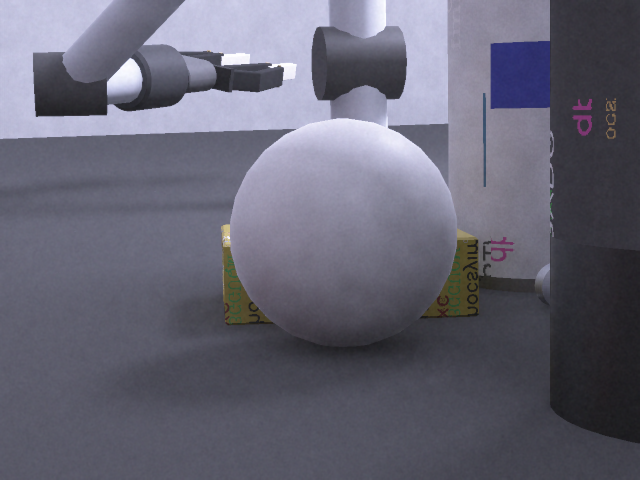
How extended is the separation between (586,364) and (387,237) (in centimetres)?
7.9

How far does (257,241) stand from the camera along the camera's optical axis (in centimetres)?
32.4

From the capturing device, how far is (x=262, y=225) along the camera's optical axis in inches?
12.67

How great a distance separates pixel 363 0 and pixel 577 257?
2.082ft

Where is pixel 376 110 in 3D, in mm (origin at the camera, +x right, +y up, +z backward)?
(42, 96, -873)

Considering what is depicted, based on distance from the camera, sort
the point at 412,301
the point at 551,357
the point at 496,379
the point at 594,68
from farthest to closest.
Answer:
the point at 412,301 → the point at 496,379 → the point at 551,357 → the point at 594,68

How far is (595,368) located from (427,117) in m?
5.021

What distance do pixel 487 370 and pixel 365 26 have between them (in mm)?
583

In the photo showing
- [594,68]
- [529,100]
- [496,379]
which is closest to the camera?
[594,68]

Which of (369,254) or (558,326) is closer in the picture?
(558,326)

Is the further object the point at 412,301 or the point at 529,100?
the point at 529,100

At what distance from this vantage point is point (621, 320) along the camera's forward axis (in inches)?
9.55

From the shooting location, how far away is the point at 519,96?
1.408ft

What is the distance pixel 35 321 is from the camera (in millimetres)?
400

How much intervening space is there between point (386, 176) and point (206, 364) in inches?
2.84

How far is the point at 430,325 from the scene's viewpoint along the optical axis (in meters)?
0.379

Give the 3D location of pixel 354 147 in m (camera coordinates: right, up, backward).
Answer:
(0.009, 0.025, -0.323)

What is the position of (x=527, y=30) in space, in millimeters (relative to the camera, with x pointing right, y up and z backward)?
(75, 76, -426)

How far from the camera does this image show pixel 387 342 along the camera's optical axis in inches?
13.88

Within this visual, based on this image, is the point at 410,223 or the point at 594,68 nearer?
the point at 594,68

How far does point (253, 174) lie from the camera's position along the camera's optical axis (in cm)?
33.3

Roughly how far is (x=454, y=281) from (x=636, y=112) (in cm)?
16.1

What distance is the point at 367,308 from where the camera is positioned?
12.64 inches
